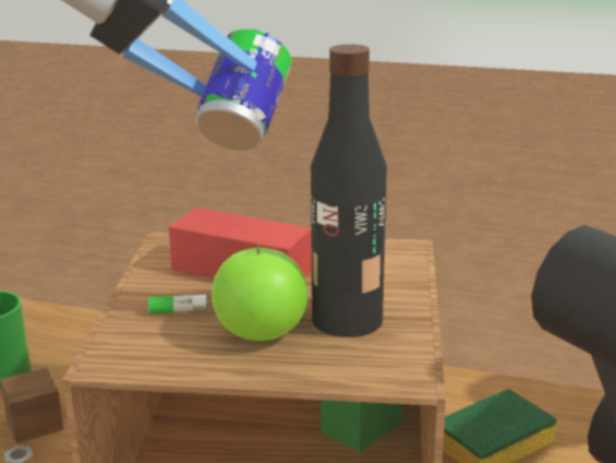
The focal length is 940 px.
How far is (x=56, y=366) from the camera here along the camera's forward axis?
1.085 meters

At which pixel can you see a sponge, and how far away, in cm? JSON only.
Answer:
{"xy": [496, 431], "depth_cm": 92.4}

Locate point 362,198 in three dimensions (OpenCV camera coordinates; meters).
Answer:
(0.042, -0.025, 0.723)

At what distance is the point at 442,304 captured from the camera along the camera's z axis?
279.6cm

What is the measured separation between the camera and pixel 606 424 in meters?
0.776

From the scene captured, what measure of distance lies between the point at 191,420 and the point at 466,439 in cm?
28.0

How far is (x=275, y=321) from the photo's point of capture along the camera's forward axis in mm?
734

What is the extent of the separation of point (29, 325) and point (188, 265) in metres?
0.389

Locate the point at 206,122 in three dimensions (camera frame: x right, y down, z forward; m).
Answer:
(-0.120, -0.128, 1.106)

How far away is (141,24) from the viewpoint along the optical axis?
1053 mm

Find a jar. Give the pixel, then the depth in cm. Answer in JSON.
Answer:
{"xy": [243, 92], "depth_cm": 108.4}

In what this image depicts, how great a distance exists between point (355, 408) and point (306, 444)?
69 mm

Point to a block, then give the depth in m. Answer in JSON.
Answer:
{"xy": [32, 405], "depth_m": 0.944}

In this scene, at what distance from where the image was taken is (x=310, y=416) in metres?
0.985

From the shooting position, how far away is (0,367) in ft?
3.386

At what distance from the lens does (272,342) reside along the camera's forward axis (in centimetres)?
76.5
